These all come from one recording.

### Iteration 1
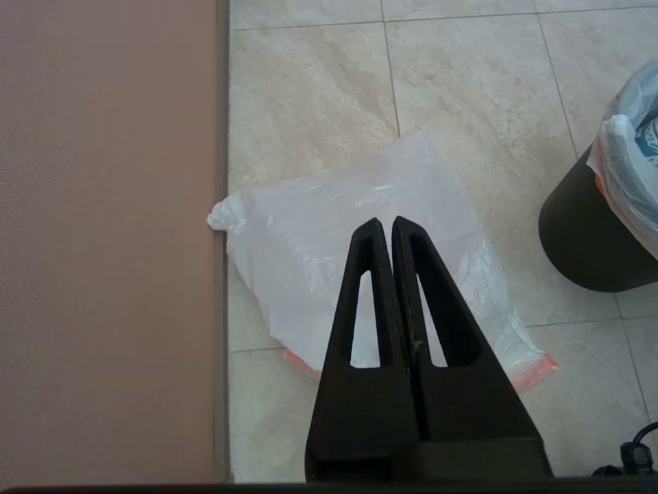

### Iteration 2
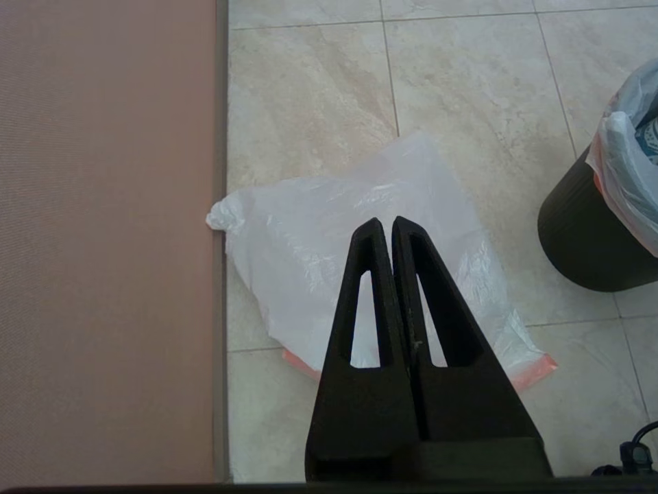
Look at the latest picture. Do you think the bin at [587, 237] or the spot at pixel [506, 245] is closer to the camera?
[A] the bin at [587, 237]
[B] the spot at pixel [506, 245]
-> [A] the bin at [587, 237]
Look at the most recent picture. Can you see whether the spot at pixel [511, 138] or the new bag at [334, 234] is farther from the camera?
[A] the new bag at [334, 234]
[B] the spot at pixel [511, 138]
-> [B] the spot at pixel [511, 138]
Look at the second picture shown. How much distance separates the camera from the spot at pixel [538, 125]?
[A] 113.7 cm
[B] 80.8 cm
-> [B] 80.8 cm
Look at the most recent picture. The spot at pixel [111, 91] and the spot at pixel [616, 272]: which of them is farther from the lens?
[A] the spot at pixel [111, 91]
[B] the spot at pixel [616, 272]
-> [B] the spot at pixel [616, 272]
